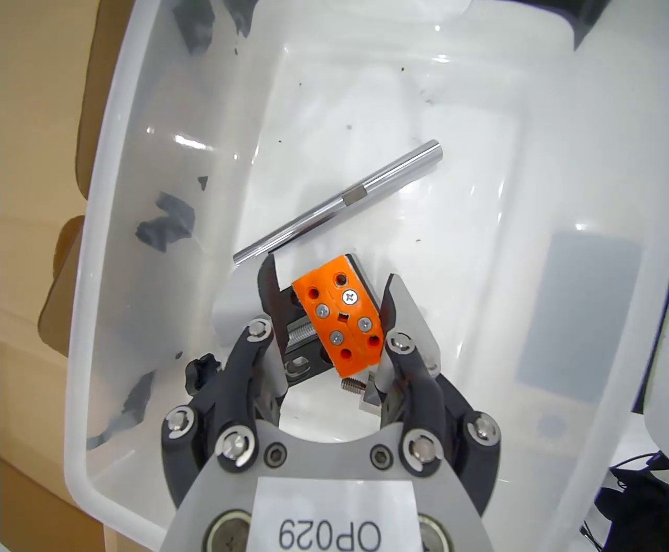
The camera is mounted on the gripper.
- Compute the depth of the orange-and-black clamp @ (338, 318) in camera coordinates.
[A] 133 millimeters [B] 69 millimeters
- [A] 133 millimeters
- Which has the larger distance to the camera, pixel (85, 172) or pixel (179, 374)?
[A] pixel (179, 374) [B] pixel (85, 172)
- [A] pixel (179, 374)
- Between the orange-and-black clamp @ (338, 318) and the shiny metal rod @ (338, 203), what's the distance?
[A] 48 millimeters [B] 82 millimeters [C] 141 millimeters
- [B] 82 millimeters
- Please estimate how far pixel (378, 260) lies from pixel (64, 110).
[A] 236 millimeters [B] 124 millimeters [C] 448 millimeters [D] 65 millimeters
- [A] 236 millimeters
